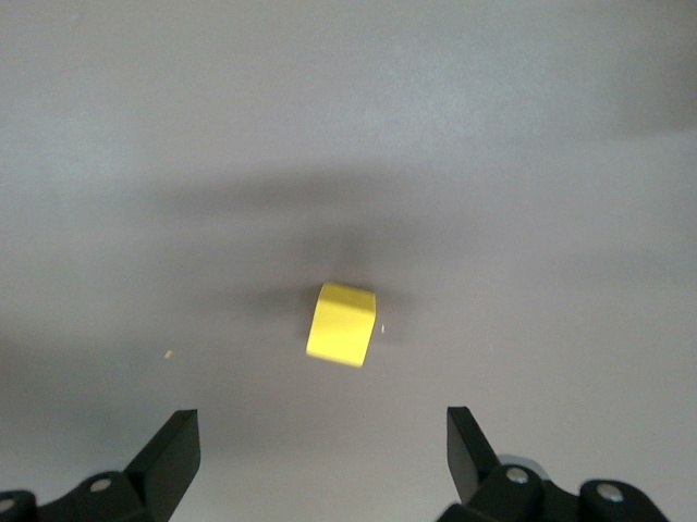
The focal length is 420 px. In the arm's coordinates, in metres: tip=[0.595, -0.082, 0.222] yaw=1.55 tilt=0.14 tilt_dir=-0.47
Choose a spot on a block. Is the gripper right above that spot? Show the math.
Block: at (344, 312)
Going straight down, the gripper lands at: (352, 267)
Offset right in the image ≈ -0.004 m
Offset up in the image ≈ -0.025 m
Image right, in the arm's axes = (cos(yaw), sin(yaw)) = (cos(1.55), sin(1.55)) = (0.021, 1.000)
Image up, in the arm's axes = (-sin(yaw), cos(yaw)) = (-1.000, 0.021)
Move = offset right · image right + offset up · image up = -0.004 · (0.021, 1.000) + (-0.025) · (-1.000, 0.021) = (0.025, -0.005) m
Goal = tip + move = (0.595, -0.082) + (0.025, -0.005) = (0.620, -0.087) m
Distance to move = √(0.025² + (-0.005)²) = 0.025 m
Lined up (within 0.02 m)? 0.025 ≥ 0.02, so no
